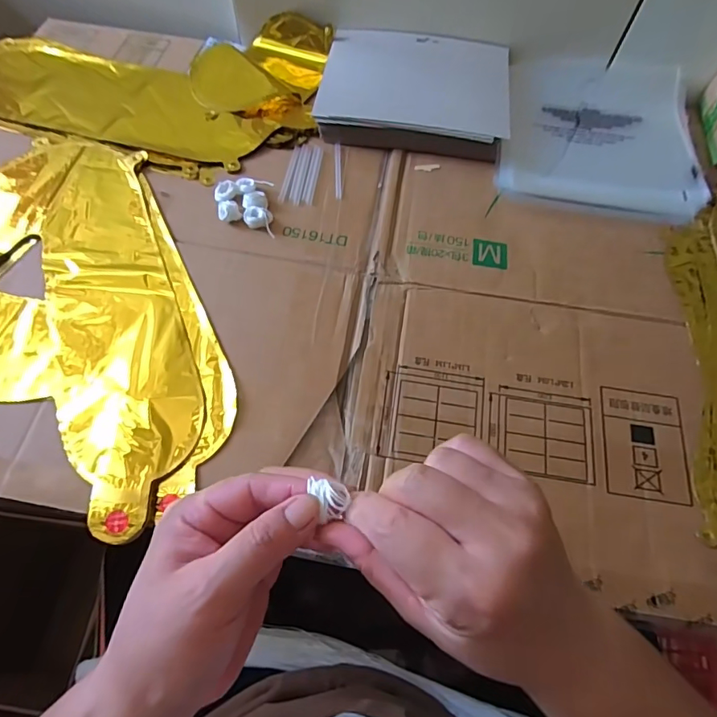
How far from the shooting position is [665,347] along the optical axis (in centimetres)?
42.9

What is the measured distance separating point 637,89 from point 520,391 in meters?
0.448

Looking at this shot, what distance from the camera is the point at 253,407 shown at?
15.19 inches

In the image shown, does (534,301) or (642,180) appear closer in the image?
(534,301)

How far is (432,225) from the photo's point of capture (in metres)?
0.486

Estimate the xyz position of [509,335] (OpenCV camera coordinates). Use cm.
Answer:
(13.4, -2.0, 42.7)

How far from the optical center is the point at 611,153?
541mm

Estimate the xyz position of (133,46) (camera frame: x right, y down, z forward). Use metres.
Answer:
(-0.290, -0.403, 0.617)

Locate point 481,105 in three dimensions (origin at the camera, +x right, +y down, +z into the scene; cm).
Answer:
(13.7, -28.0, 53.0)

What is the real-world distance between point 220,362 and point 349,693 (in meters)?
0.315

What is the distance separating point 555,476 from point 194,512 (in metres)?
0.279

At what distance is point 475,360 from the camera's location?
0.416 meters

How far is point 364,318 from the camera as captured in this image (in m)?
0.432

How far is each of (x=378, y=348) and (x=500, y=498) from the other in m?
0.237

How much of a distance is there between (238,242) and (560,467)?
351 millimetres

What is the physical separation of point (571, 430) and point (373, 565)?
9.84 inches

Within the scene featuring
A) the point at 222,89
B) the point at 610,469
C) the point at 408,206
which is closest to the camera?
the point at 610,469

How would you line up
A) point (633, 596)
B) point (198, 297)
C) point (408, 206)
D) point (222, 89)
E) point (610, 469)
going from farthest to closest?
point (222, 89)
point (408, 206)
point (198, 297)
point (610, 469)
point (633, 596)

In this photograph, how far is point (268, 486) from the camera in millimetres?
225

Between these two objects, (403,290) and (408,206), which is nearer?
(403,290)

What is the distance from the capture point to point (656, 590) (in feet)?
1.130

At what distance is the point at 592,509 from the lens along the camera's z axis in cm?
36.7

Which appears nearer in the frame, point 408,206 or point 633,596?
point 633,596
